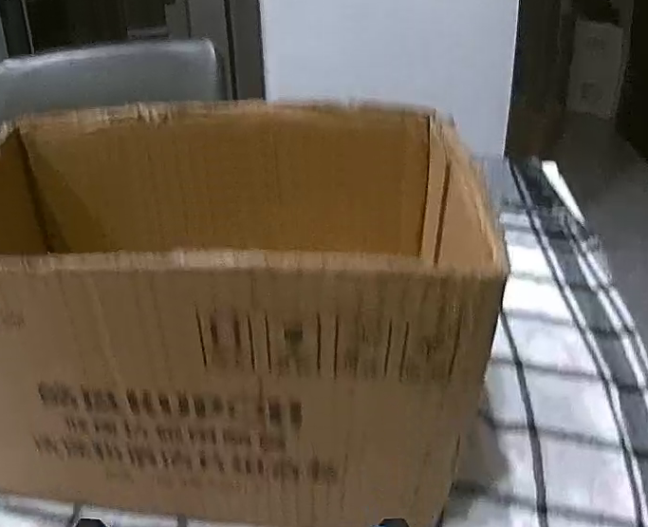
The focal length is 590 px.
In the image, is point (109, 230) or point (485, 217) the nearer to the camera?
point (485, 217)

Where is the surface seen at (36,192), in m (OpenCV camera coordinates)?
(-0.165, -0.047, 0.313)

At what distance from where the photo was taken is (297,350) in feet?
0.599

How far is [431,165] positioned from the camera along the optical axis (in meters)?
0.295

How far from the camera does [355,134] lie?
0.293m

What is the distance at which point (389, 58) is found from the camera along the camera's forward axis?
133.6cm

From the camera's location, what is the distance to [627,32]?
291.3 cm

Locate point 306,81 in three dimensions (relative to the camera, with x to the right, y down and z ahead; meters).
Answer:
(-0.031, -0.448, 1.390)

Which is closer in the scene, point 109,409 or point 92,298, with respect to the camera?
point 92,298

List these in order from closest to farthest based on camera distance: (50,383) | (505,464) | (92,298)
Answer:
(92,298), (50,383), (505,464)

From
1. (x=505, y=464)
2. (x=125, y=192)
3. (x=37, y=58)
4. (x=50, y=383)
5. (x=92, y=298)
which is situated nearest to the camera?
(x=92, y=298)

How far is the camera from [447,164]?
26.4 centimetres

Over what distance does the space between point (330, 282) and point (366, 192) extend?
151 mm

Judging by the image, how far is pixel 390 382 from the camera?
18.9 centimetres

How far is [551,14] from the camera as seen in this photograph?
3.103m

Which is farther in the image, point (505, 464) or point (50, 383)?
point (505, 464)

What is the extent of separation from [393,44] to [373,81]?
10.7cm

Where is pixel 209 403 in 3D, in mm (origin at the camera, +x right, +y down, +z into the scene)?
(-40, 49, 200)

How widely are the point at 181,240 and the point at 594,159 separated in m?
2.771

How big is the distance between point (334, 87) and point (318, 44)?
4.60 inches

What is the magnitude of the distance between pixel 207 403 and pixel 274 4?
4.192 feet

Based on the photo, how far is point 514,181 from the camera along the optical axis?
1.921ft
